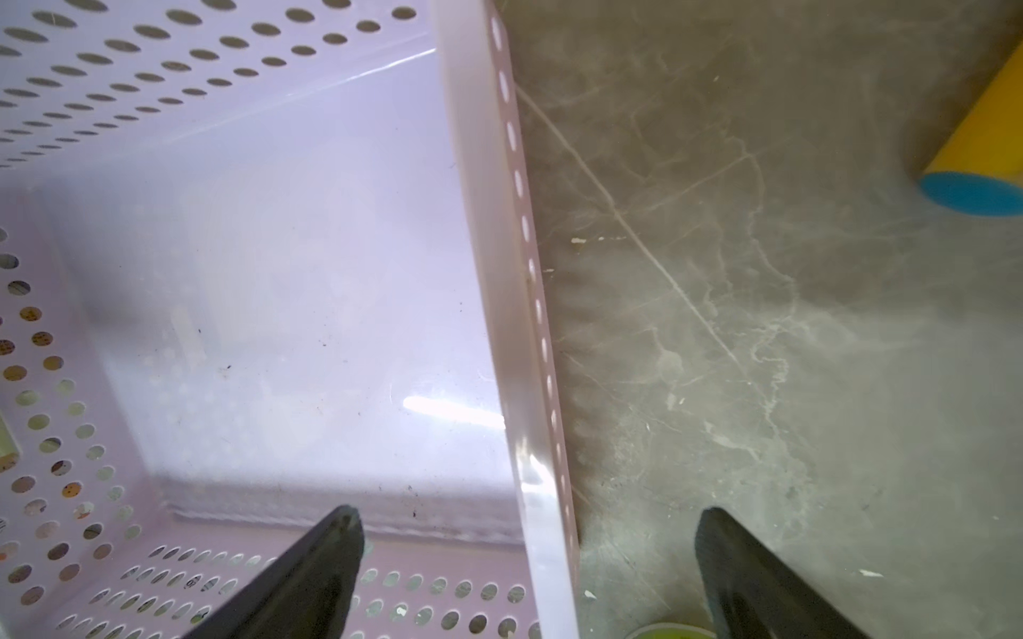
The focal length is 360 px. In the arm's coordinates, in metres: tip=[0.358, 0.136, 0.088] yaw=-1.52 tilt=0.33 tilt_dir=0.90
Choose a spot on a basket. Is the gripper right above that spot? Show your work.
Basket: at (275, 338)
Going straight down, the gripper lands at: (565, 392)
Error right in the image ≈ -0.171 m
Error up in the image ≈ 0.011 m
Image right, in the arm's axes = (cos(yaw), sin(yaw)) = (cos(-1.52), sin(-1.52)) = (0.051, -0.999)
Image up, in the arm's axes = (-sin(yaw), cos(yaw)) = (0.999, 0.051)
Move = error right * image right + error up * image up = -0.171 * (0.051, -0.999) + 0.011 * (0.999, 0.051) = (0.002, 0.171) m
Target = tip + move = (0.358, 0.136) + (0.002, 0.171) = (0.360, 0.307) m
Length of the move = sqrt(0.002^2 + 0.171^2) = 0.171 m
Lined up (within 0.02 m)? 0.171 >= 0.02, so no
